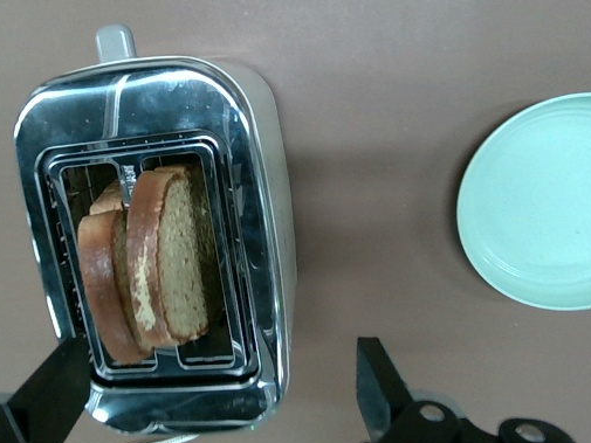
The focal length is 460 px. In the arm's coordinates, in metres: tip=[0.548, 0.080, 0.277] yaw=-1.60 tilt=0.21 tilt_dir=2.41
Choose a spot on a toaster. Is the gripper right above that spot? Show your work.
Toaster: at (117, 118)
Where the gripper would land: (259, 234)
Offset right in the picture ≈ -0.079 m
Offset up in the picture ≈ 0.070 m
Picture right, in the arm's axes = (cos(yaw), sin(yaw)) = (cos(-1.60), sin(-1.60)) = (-0.029, -1.000)
Picture up, in the arm's axes = (-sin(yaw), cos(yaw)) = (1.000, -0.029)
Move = offset right × picture right + offset up × picture up = -0.079 × (-0.029, -1.000) + 0.070 × (1.000, -0.029) = (0.072, 0.077) m
Goal = tip + move = (0.548, 0.080) + (0.072, 0.077) = (0.620, 0.157) m
Distance to move = √(0.072² + 0.077²) = 0.105 m
Lined up (within 0.02 m)? 0.105 ≥ 0.02, so no
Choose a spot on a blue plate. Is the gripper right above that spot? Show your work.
Blue plate: at (542, 188)
Where the gripper would land: (259, 234)
Offset right in the picture ≈ 0.239 m
Offset up in the picture ≈ -0.020 m (measured parallel to the ground, though from here the point appears above the landing spot)
Picture right, in the arm's axes = (cos(yaw), sin(yaw)) = (cos(-1.60), sin(-1.60)) = (-0.029, -1.000)
Picture up, in the arm's axes = (-sin(yaw), cos(yaw)) = (1.000, -0.029)
Move = offset right × picture right + offset up × picture up = 0.239 × (-0.029, -1.000) + (-0.020) × (1.000, -0.029) = (-0.027, -0.238) m
Goal = tip + move = (0.548, 0.080) + (-0.027, -0.238) = (0.521, -0.158) m
Distance to move = √((-0.027)² + (-0.238)²) = 0.240 m
Lined up (within 0.02 m)? 0.240 ≥ 0.02, so no
